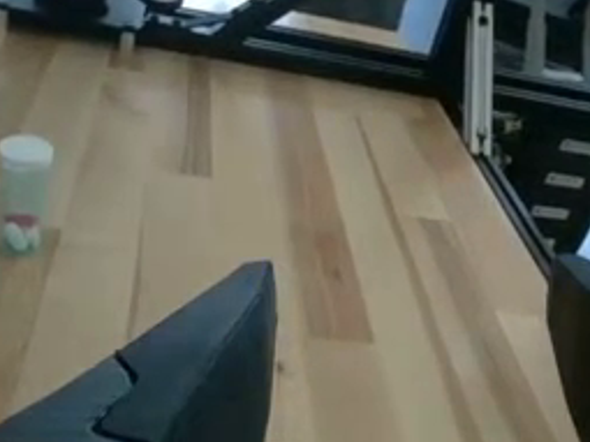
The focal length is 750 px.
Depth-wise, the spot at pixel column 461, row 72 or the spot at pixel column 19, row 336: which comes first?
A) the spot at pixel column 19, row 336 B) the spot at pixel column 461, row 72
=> A
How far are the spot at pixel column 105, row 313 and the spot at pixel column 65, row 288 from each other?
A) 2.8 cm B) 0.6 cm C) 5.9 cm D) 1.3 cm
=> A
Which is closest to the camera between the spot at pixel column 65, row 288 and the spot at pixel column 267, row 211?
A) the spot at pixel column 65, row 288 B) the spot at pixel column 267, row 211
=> A
